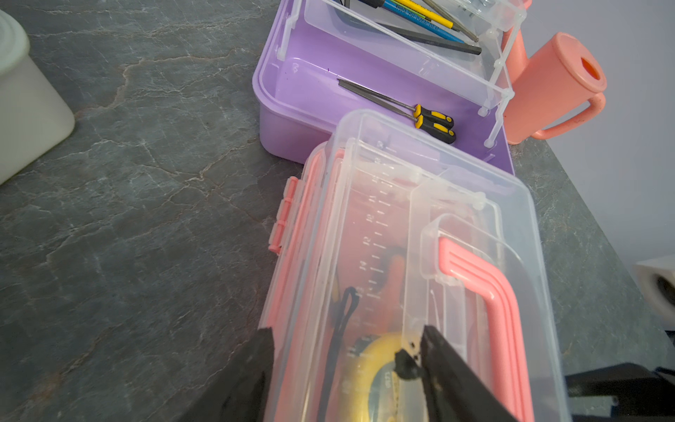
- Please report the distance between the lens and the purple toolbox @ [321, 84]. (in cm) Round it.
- about 30 cm
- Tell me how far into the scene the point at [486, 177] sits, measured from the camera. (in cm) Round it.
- about 15 cm
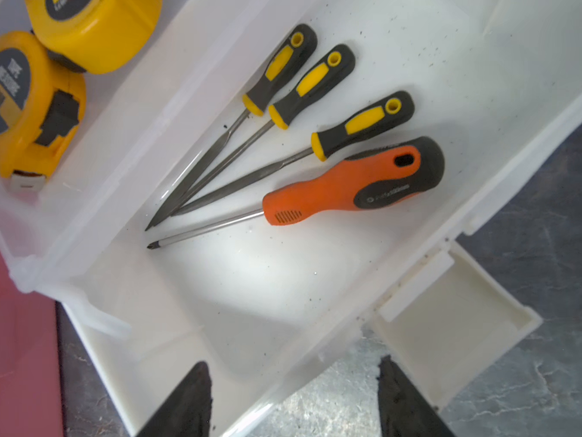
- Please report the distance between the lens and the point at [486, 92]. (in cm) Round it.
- about 16 cm
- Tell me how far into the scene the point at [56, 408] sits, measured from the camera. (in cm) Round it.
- about 23 cm
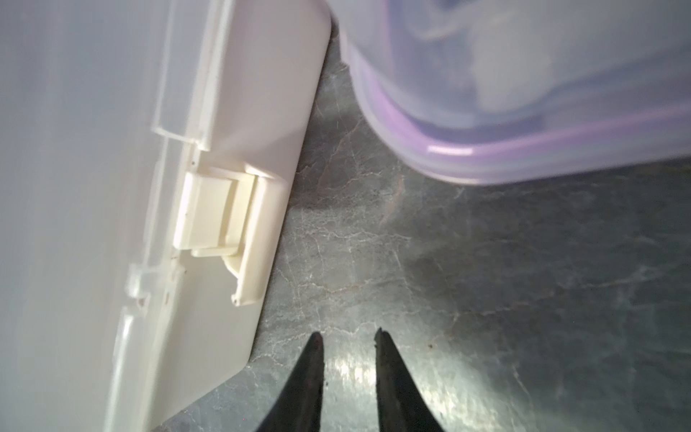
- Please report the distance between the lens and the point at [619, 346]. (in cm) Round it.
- about 8 cm
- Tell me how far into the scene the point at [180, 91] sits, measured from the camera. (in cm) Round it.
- about 9 cm
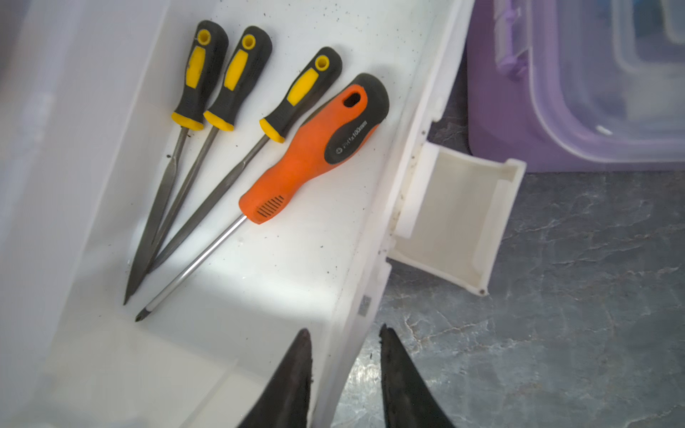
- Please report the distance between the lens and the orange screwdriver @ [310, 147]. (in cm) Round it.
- about 13 cm
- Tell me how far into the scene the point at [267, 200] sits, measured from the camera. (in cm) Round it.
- about 14 cm
